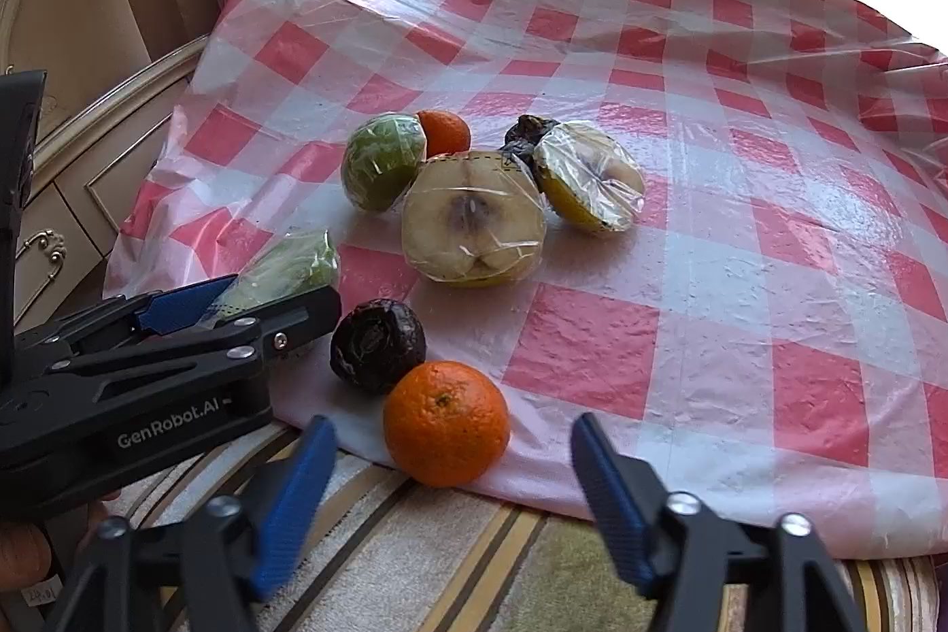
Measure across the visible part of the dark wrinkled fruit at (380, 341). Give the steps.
Real size ≈ 3.8 cm
Endpoints: (340, 377), (414, 313)
Apparent size = √((414 − 340)² + (377 − 313)²) = 98 px
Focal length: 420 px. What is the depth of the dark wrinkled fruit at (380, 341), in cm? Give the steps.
Distance = focal length × real size ÷ apparent size = 420 × 3.8 ÷ 98 = 16.3 cm
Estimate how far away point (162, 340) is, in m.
0.097
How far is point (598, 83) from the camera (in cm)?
34.0
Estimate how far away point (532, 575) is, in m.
0.105
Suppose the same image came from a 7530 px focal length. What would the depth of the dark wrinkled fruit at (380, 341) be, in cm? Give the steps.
Distance = focal length × real size ÷ apparent size = 7530 × 3.8 ÷ 98 = 292.0 cm
